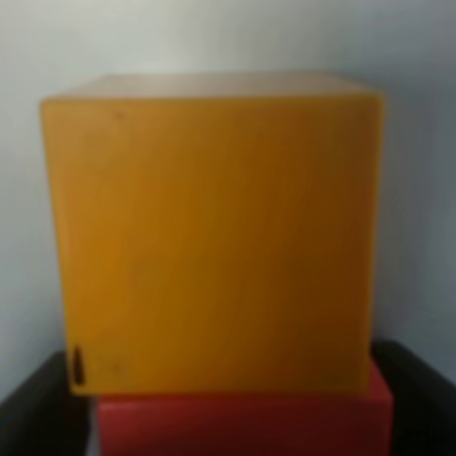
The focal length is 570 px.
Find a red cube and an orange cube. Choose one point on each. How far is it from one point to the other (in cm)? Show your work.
Red cube: pixel (241, 420), depth ≈ 9.1 cm
Orange cube: pixel (213, 238), depth ≈ 8.2 cm
Gap across the image ≈ 2.9 cm
Depth gap = 9.1 - 8.2 = 0.9 cm
Total distance = √(gap across the image² + depth gap²) = √(2.9² + 0.9²) = 3.0 cm
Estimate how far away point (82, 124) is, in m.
0.077
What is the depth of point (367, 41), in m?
0.107
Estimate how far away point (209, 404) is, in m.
0.091
